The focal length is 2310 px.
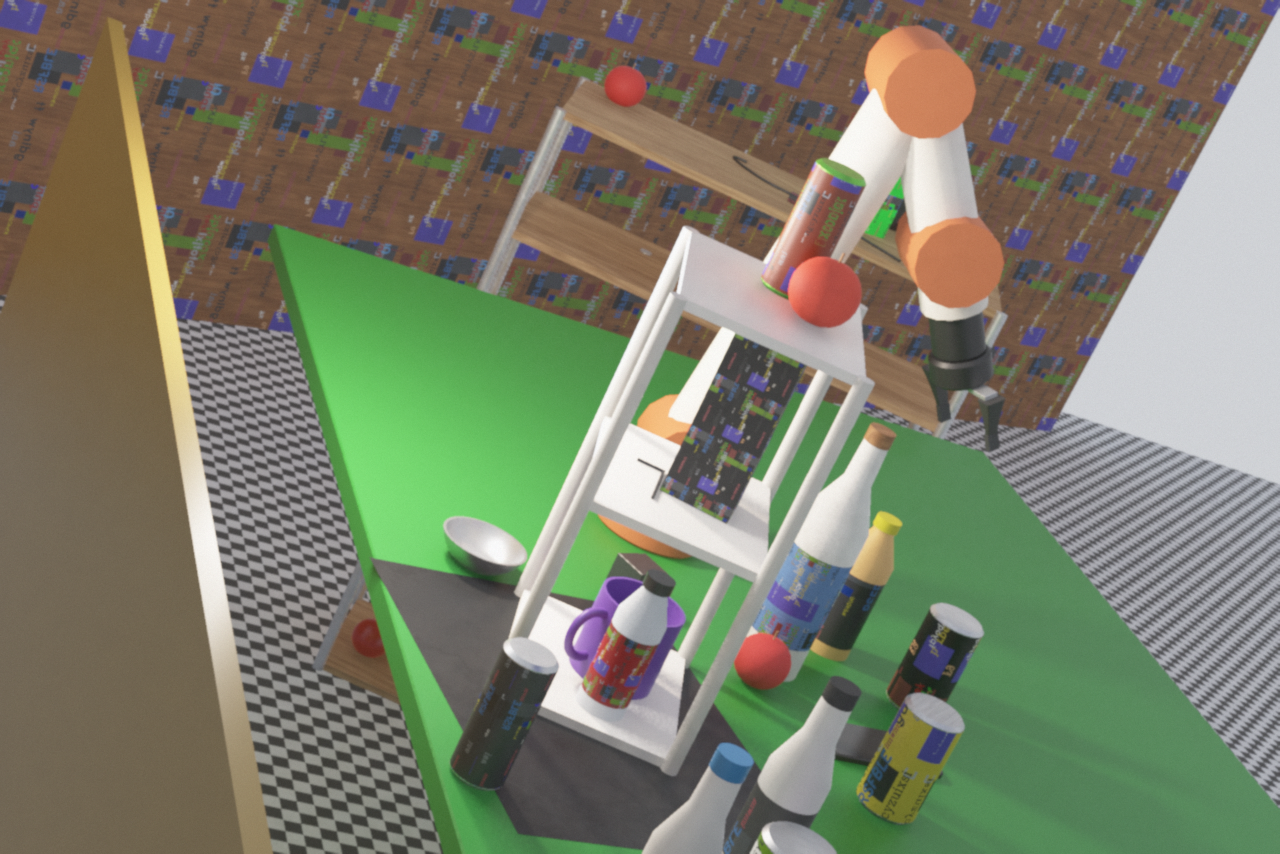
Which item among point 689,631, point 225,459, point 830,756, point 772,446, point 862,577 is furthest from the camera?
point 225,459

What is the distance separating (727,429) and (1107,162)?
4.878 m

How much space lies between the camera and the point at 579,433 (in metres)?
2.959

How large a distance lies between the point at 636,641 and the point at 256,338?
3.180 meters

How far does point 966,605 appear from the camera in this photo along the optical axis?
9.826 feet

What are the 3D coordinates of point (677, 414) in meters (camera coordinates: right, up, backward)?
(0.044, 0.015, -2.688)

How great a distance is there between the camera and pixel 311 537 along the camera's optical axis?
175.02 inches

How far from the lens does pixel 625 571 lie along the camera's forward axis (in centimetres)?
253.4

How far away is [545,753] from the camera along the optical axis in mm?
2157

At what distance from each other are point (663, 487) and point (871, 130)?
556mm

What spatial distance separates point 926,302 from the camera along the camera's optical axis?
2.649 metres

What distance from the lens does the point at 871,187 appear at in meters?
2.578

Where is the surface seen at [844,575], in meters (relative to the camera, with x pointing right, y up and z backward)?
(0.221, -0.161, -2.496)

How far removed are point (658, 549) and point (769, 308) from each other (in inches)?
23.50

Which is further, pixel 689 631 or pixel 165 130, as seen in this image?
pixel 165 130

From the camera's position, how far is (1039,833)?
2.462 m
